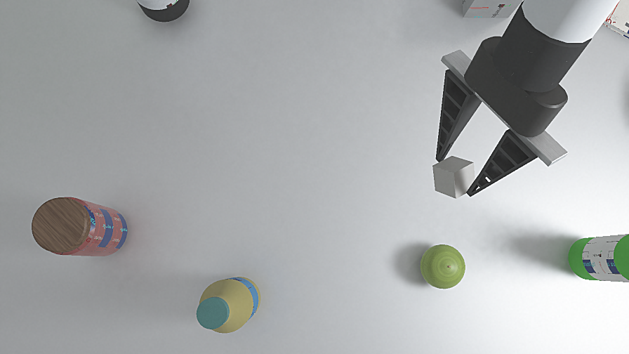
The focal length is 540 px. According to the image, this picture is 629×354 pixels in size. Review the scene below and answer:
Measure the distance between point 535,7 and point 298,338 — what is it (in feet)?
1.78

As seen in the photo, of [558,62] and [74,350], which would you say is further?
[74,350]

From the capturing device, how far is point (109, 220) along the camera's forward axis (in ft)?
2.28

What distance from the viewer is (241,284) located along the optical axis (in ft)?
2.06

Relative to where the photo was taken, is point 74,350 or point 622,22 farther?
point 622,22

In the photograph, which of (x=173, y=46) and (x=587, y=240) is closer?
(x=587, y=240)

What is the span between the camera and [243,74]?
80.9 centimetres

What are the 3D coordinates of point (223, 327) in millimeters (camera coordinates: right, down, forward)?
(-99, 164, 594)

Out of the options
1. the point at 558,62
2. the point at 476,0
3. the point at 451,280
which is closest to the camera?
the point at 558,62

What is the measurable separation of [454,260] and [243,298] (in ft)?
0.95

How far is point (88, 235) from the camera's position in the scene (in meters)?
0.64

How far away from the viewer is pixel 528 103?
1.315 feet

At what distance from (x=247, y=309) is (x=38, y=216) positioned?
0.26m

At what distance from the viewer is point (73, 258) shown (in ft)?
2.50

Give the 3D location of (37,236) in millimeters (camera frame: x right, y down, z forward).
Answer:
(-317, 68, 623)

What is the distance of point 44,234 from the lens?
62.3cm

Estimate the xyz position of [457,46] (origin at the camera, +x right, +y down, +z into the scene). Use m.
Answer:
(0.216, -0.197, 0.823)

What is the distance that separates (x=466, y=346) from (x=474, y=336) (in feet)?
0.06

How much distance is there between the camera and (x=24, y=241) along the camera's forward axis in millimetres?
764

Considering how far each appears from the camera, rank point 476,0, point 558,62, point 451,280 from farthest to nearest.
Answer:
1. point 476,0
2. point 451,280
3. point 558,62

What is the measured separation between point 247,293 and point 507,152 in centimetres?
33.2

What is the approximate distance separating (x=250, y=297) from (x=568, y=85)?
56.4 cm

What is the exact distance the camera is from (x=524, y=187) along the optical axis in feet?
2.60
